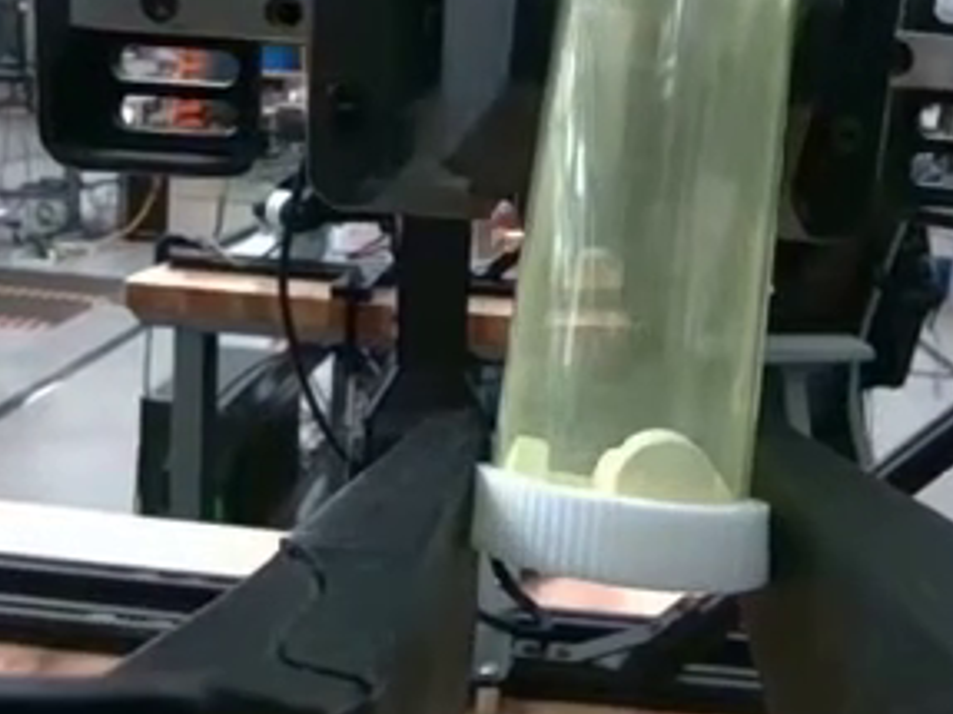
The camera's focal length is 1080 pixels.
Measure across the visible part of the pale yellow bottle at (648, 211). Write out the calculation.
Real size ≈ 2.3 cm
Edges: (526, 205), (775, 219)
Apparent size = √((775 − 526)² + (219 − 205)²) = 249 px
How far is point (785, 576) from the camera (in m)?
0.087
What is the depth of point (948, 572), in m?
0.071
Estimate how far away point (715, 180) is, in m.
0.097
